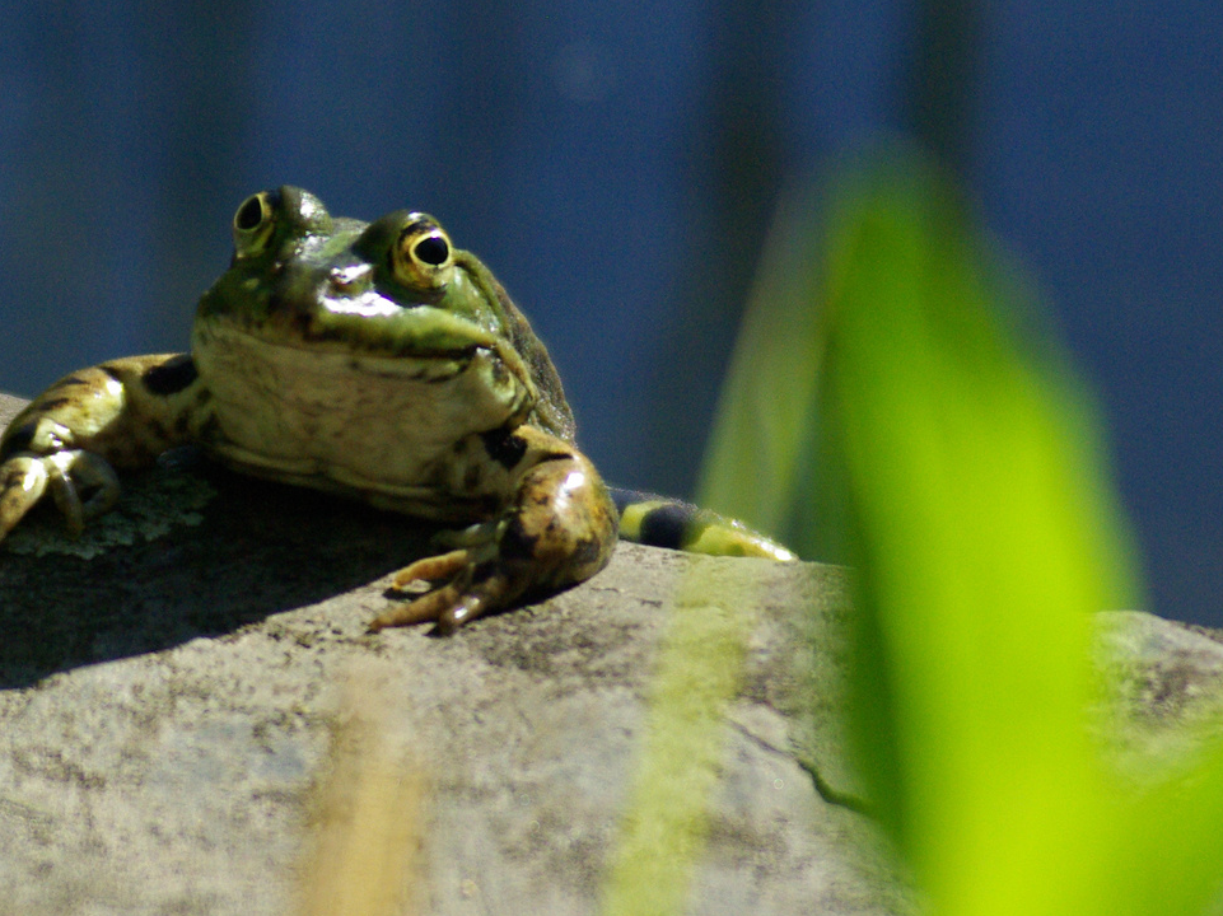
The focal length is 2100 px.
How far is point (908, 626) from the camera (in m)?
0.079
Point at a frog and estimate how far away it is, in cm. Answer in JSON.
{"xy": [354, 414], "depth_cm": 21.8}
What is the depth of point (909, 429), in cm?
8.0
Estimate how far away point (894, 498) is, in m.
0.080
